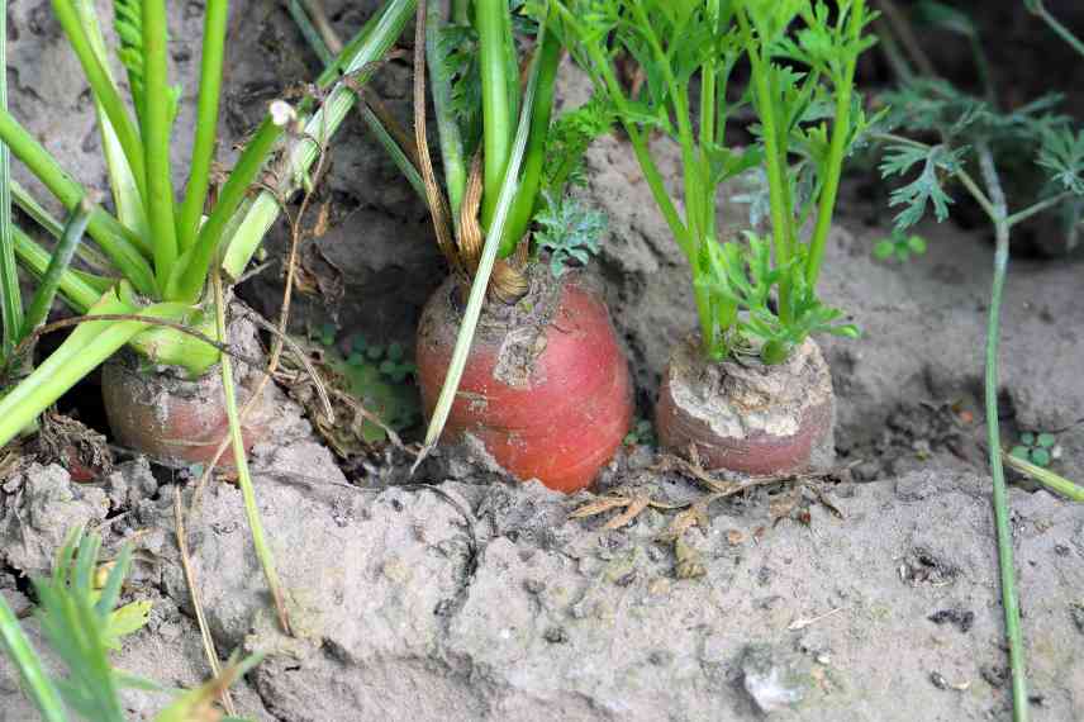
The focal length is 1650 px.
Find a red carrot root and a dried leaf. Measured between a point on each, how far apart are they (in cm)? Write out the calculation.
Red carrot root: pixel (533, 383), depth ≈ 35.6 cm
Dried leaf: pixel (599, 507), depth ≈ 34.6 cm
Difference in the image plane ≈ 2.9 cm
Depth difference = 35.6 − 34.6 = 1.0 cm
Straight-line distance = √(difference in the image plane² + depth difference²) = √(2.9² + 1.0²) = 3.1 cm
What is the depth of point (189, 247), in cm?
33.7
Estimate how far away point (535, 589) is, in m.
0.331
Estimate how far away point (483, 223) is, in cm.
35.0
